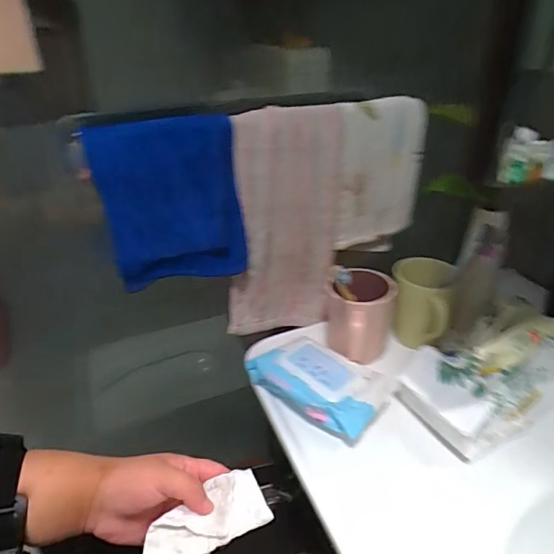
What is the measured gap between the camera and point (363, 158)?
58.5cm

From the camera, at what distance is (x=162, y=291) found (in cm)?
155.3

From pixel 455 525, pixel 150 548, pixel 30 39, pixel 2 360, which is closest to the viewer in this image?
pixel 150 548

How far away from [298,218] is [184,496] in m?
0.356

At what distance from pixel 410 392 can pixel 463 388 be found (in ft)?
0.192

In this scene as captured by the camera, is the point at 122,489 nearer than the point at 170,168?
Yes

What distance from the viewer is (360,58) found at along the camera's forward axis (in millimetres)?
1014

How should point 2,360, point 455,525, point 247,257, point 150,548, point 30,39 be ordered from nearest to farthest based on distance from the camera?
point 150,548 < point 455,525 < point 247,257 < point 30,39 < point 2,360

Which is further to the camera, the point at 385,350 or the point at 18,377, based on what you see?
the point at 18,377

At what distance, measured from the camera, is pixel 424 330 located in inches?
22.59

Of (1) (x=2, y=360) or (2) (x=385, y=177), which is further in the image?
(1) (x=2, y=360)

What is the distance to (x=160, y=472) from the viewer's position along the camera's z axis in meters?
0.363

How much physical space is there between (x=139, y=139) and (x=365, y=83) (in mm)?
792

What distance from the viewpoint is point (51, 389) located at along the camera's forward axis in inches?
62.19

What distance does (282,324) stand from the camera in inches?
26.33

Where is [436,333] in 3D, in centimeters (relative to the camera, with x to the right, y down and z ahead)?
(20.0, 7.0, 55.9)

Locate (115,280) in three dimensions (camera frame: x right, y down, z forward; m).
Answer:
(-0.493, 0.010, 1.362)

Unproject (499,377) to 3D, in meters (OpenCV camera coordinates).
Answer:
(0.236, 0.106, 0.472)

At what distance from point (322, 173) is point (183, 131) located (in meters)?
0.188

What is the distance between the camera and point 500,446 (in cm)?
47.0

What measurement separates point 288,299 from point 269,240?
0.110 meters

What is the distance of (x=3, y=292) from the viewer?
1.402 meters

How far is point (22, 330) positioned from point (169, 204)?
1.221 metres
